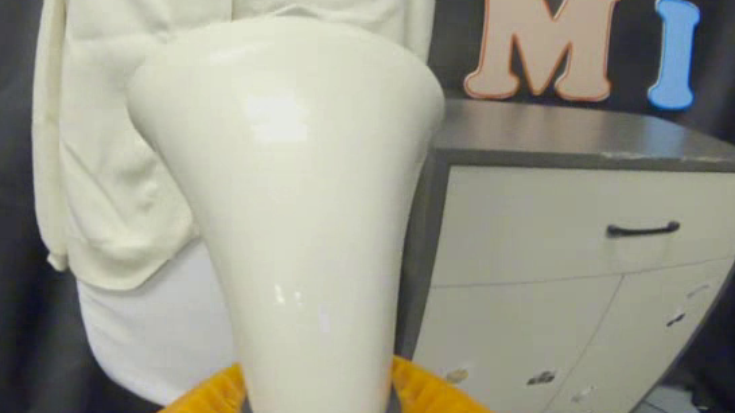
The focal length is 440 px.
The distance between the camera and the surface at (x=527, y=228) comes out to 42 cm.
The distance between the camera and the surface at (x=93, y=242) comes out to 40 cm.
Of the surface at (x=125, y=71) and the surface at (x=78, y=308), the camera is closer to the surface at (x=125, y=71).
